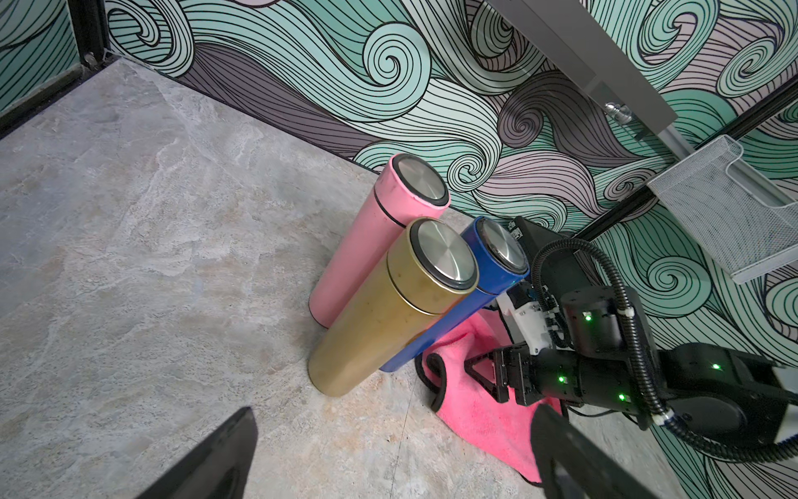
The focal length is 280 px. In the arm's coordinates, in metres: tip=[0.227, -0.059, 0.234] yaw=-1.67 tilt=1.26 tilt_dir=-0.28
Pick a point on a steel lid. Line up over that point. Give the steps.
Steel lid: at (444, 255)
Going straight down, the gripper lands at: (265, 484)
Error right in the image ≈ 0.046 m
Error up in the image ≈ 0.099 m
Image right, in the arm's axes = (cos(yaw), sin(yaw)) = (cos(-1.67), sin(-1.67)) = (-0.099, -0.995)
Image up, in the arm's axes = (-sin(yaw), cos(yaw)) = (0.995, -0.099)
Move = error right × image right + error up × image up = 0.046 × (-0.099, -0.995) + 0.099 × (0.995, -0.099) = (0.094, -0.056) m
Goal = tip + move = (0.227, -0.059) + (0.094, -0.056) = (0.321, -0.115) m
Length of the move = √(0.094² + (-0.056)²) = 0.109 m
Already lined up (within 0.02 m)? 0.109 ≥ 0.02, so no
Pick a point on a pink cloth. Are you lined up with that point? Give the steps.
Pink cloth: at (491, 425)
Going straight down, the gripper lands at: (265, 484)
Error right in the image ≈ 0.285 m
Error up in the image ≈ 0.074 m
Image right, in the arm's axes = (cos(yaw), sin(yaw)) = (cos(-1.67), sin(-1.67)) = (-0.099, -0.995)
Image up, in the arm's axes = (-sin(yaw), cos(yaw)) = (0.995, -0.099)
Move = error right × image right + error up × image up = 0.285 × (-0.099, -0.995) + 0.074 × (0.995, -0.099) = (0.045, -0.291) m
Goal = tip + move = (0.227, -0.059) + (0.045, -0.291) = (0.272, -0.350) m
Length of the move = √(0.045² + (-0.291)²) = 0.294 m
Lined up (within 0.02 m)? 0.294 ≥ 0.02, so no
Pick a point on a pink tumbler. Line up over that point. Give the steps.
Pink tumbler: at (408, 194)
Going straight down, the gripper lands at: (265, 484)
Error right in the image ≈ 0.024 m
Error up in the image ≈ 0.153 m
Image right, in the arm's axes = (cos(yaw), sin(yaw)) = (cos(-1.67), sin(-1.67)) = (-0.099, -0.995)
Image up, in the arm's axes = (-sin(yaw), cos(yaw)) = (0.995, -0.099)
Move = error right × image right + error up × image up = 0.024 × (-0.099, -0.995) + 0.153 × (0.995, -0.099) = (0.150, -0.039) m
Goal = tip + move = (0.227, -0.059) + (0.150, -0.039) = (0.377, -0.098) m
Length of the move = √(0.150² + (-0.039)²) = 0.155 m
Already lined up (within 0.02 m)? 0.155 ≥ 0.02, so no
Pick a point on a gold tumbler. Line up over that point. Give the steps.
Gold tumbler: at (425, 274)
Going straight down, the gripper lands at: (265, 484)
Error right in the image ≈ 0.035 m
Error up in the image ≈ 0.085 m
Image right, in the arm's axes = (cos(yaw), sin(yaw)) = (cos(-1.67), sin(-1.67)) = (-0.099, -0.995)
Image up, in the arm's axes = (-sin(yaw), cos(yaw)) = (0.995, -0.099)
Move = error right × image right + error up × image up = 0.035 × (-0.099, -0.995) + 0.085 × (0.995, -0.099) = (0.081, -0.043) m
Goal = tip + move = (0.227, -0.059) + (0.081, -0.043) = (0.308, -0.102) m
Length of the move = √(0.081² + (-0.043)²) = 0.092 m
Already lined up (within 0.02 m)? 0.092 ≥ 0.02, so no
